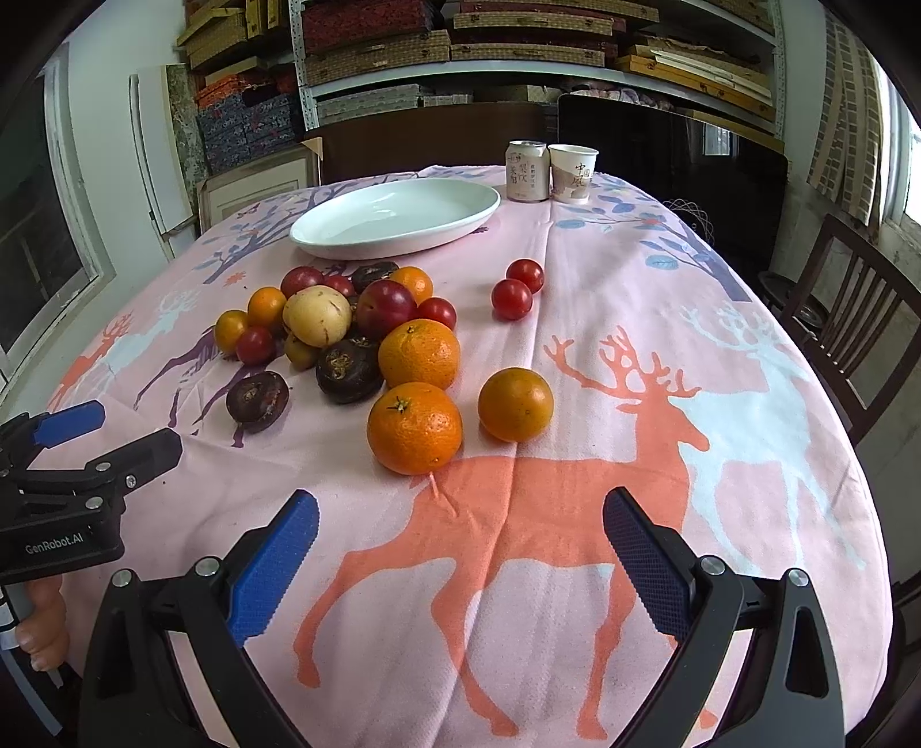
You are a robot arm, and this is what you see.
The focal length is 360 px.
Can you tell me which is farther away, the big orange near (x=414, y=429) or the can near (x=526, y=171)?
can

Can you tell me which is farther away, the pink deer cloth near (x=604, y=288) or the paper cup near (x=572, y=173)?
paper cup

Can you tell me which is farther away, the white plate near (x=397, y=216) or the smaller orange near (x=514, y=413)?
white plate

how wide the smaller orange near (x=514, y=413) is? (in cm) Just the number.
3.7

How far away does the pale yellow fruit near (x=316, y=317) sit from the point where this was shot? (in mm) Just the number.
203

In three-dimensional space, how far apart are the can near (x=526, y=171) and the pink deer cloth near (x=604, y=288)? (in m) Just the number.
0.271

